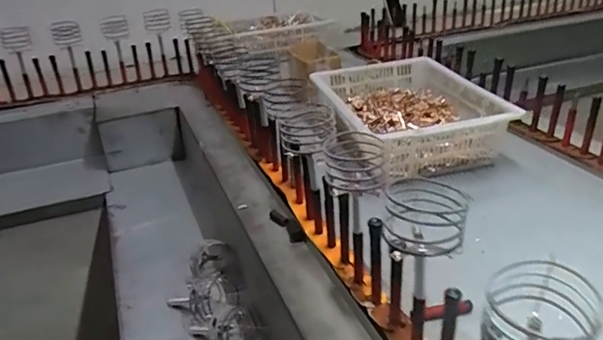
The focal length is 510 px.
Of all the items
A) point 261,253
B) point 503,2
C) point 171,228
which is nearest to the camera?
point 261,253

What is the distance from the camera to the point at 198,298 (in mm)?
1023

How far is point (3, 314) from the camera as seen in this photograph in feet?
4.902

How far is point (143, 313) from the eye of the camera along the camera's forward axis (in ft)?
3.412

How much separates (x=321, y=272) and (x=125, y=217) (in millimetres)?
712

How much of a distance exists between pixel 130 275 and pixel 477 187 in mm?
799

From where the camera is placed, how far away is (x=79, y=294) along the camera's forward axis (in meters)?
1.579

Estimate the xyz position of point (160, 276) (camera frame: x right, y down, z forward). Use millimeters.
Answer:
(-313, 236, 1128)

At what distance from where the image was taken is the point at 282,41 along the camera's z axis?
1.762 meters

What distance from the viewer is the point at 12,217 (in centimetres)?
137.7

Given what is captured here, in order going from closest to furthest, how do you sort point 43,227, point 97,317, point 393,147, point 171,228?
1. point 393,147
2. point 171,228
3. point 43,227
4. point 97,317

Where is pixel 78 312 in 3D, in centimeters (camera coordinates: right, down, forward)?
(-70.0, 44.9, 160.0)

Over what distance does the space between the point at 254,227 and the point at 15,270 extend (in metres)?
0.885

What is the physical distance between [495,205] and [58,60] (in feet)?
3.981

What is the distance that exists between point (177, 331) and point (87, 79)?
102.3cm

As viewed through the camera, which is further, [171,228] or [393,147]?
[171,228]

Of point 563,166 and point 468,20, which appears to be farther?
point 468,20

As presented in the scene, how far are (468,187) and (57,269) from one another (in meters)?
1.194

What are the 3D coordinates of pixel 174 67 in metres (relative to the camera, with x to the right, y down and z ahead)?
(-0.470, -0.379, 1.877)

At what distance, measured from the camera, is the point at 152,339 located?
0.993 m

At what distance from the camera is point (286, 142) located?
84.4cm

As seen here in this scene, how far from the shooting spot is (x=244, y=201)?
1046 mm

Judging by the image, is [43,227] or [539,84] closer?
[539,84]
